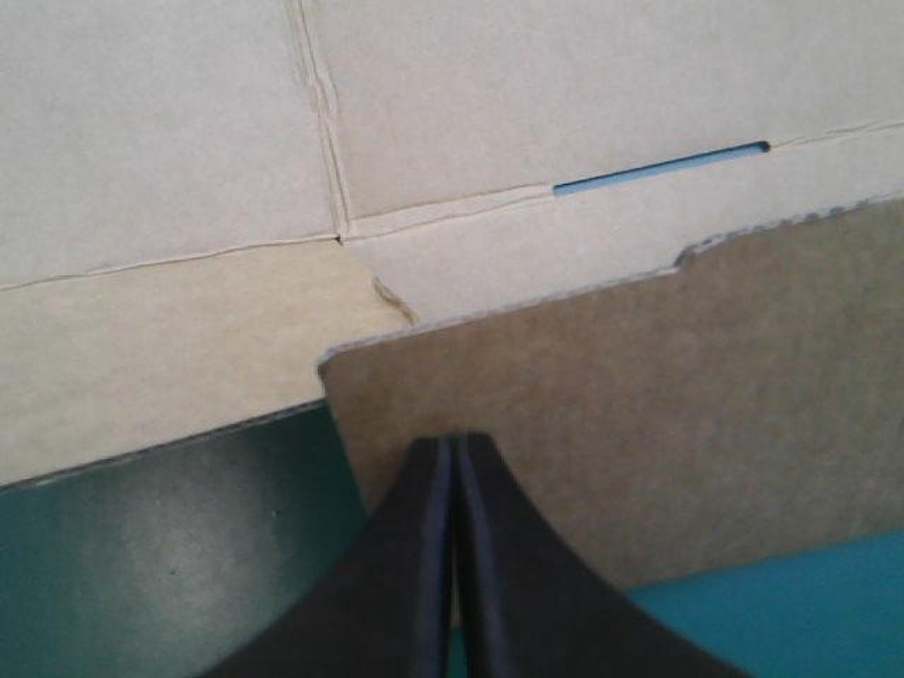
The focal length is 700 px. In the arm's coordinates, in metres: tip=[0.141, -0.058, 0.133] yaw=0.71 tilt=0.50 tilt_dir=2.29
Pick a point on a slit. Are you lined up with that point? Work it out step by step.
Slit: at (760, 147)
Spot straight below the gripper: (454, 456)
Error right in the picture ≈ 0.087 m
Error up in the picture ≈ 0.082 m
Picture right, in the arm's axes = (cos(yaw), sin(yaw)) = (cos(0.71), sin(0.71)) = (0.758, 0.652)
Picture up, in the arm's axes = (-sin(yaw), cos(yaw)) = (-0.652, 0.758)
Move = error right × picture right + error up × picture up = 0.087 × (0.758, 0.652) + 0.082 × (-0.652, 0.758) = (0.012, 0.119) m
New position = tip + move = (0.141, -0.058) + (0.012, 0.119) = (0.153, 0.061) m
Distance to move = √(0.012² + 0.119²) = 0.120 m
Lined up (within 0.02 m)? 0.120 ≥ 0.02, so no
